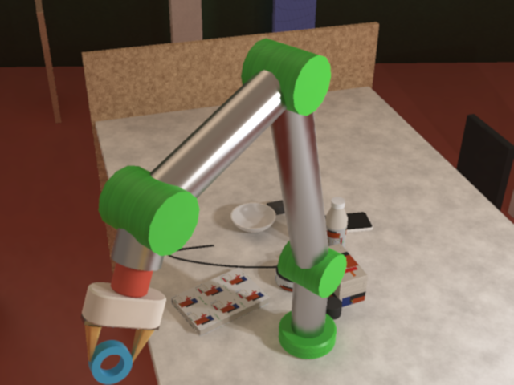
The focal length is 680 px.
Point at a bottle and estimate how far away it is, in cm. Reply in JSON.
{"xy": [336, 222], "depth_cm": 150.4}
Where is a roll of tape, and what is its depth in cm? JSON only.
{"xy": [116, 371], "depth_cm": 90.3}
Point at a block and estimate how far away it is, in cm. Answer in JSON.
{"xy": [277, 207], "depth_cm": 170.0}
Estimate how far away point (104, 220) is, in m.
0.870
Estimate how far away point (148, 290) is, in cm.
90.5
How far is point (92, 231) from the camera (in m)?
3.089
